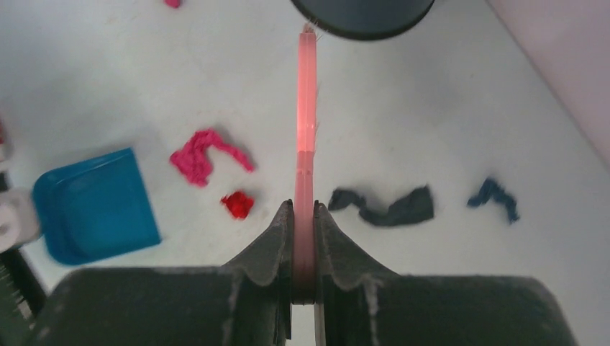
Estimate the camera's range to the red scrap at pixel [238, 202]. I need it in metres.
Roughly 0.373 metres.
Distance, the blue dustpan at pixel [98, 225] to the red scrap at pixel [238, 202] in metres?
Roughly 0.179 metres.
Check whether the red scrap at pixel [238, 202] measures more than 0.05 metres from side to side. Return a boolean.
False
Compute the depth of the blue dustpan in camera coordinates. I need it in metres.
Roughly 0.380 metres.
